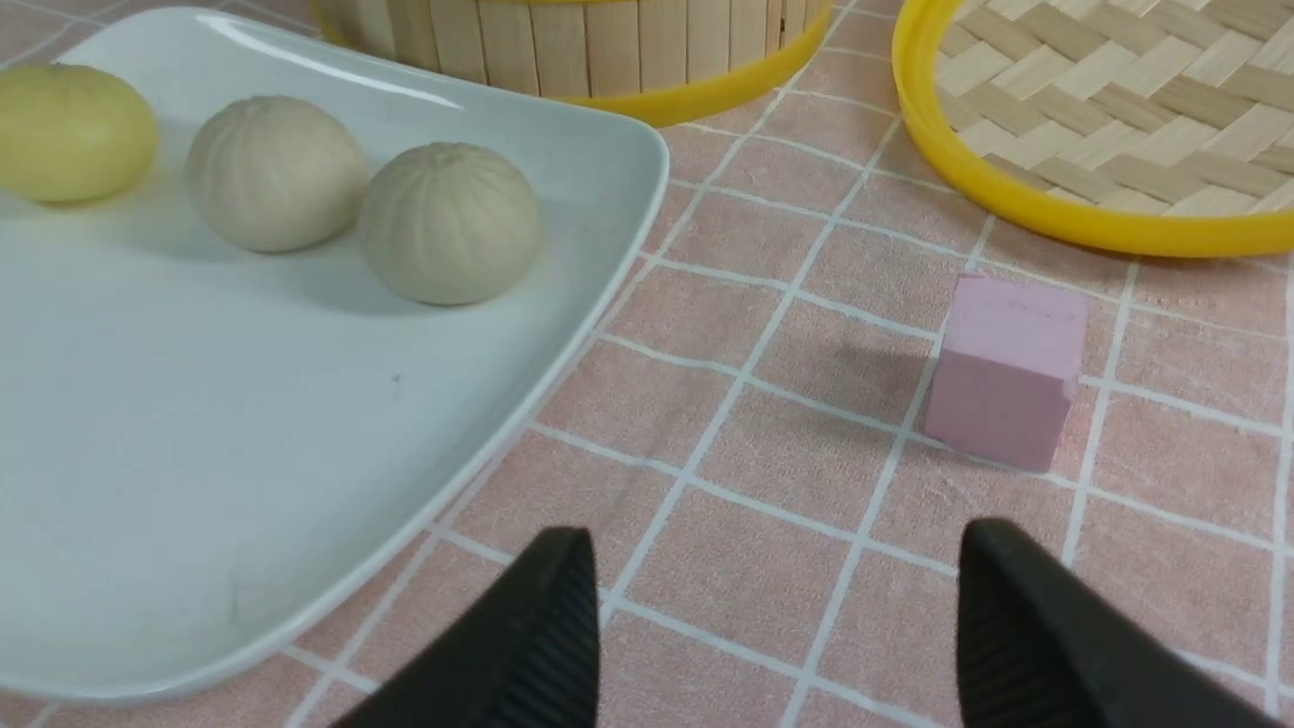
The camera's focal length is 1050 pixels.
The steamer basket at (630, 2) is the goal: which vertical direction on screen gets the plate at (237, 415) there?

up

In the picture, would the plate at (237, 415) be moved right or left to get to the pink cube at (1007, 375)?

right

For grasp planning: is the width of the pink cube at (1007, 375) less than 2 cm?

no

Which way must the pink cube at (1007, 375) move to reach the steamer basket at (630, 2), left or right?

left

